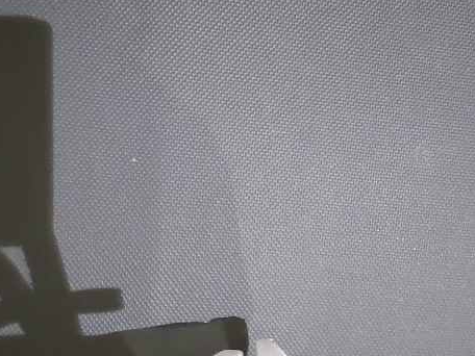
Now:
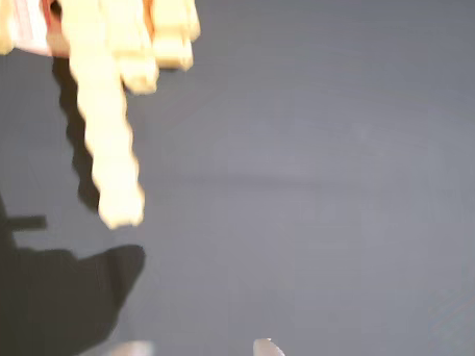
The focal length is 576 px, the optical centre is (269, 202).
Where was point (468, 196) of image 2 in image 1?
out of view
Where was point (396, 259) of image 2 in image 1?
out of view
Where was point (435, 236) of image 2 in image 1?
out of view
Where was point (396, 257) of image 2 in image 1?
out of view
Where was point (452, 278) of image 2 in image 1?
out of view
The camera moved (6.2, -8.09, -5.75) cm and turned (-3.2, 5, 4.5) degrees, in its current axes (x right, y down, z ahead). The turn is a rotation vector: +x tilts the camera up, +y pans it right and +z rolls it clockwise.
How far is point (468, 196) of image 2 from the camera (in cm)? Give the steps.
Match in image 1: out of view, so can't triangulate
Depth by eye ≈ 19.9 cm
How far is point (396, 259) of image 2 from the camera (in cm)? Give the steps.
Match in image 1: out of view, so can't triangulate
Depth by eye ≈ 19.6 cm
